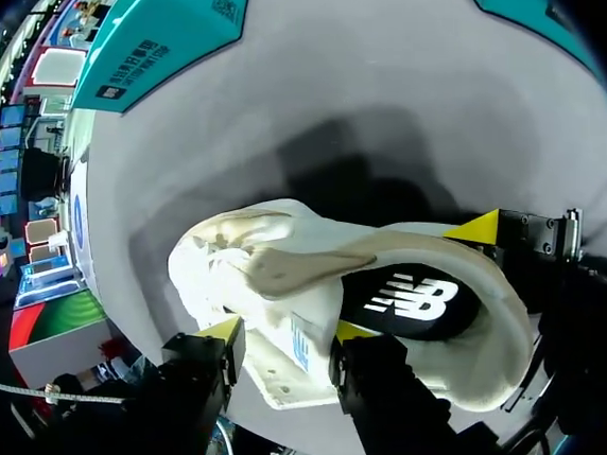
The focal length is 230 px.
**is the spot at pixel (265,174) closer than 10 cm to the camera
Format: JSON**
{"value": false}

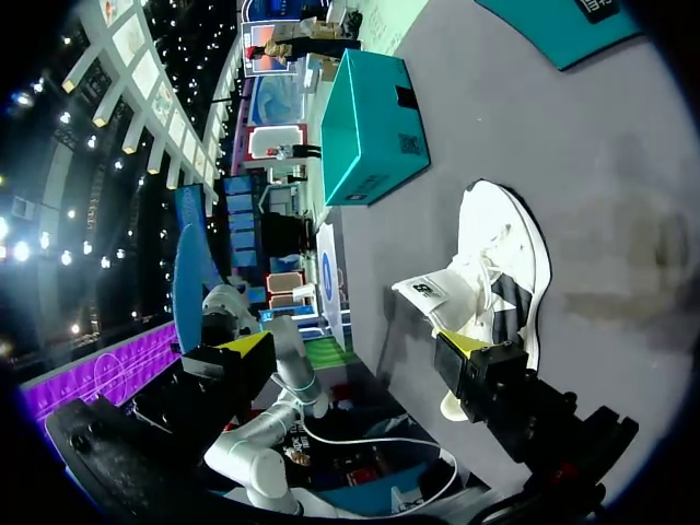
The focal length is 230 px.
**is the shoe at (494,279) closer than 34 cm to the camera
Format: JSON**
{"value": true}

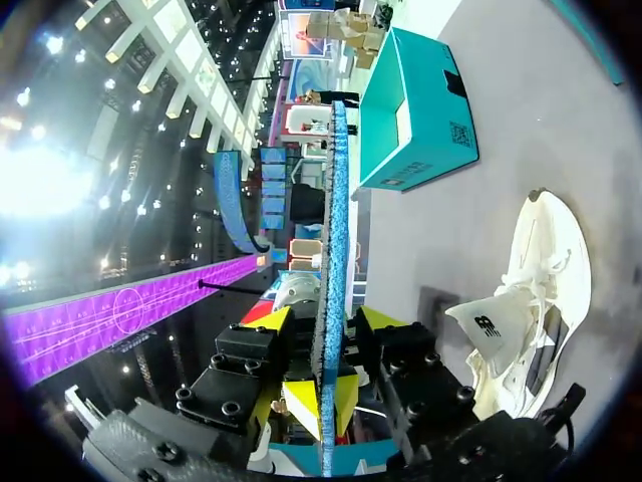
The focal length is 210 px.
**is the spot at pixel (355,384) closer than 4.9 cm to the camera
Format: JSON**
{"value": false}

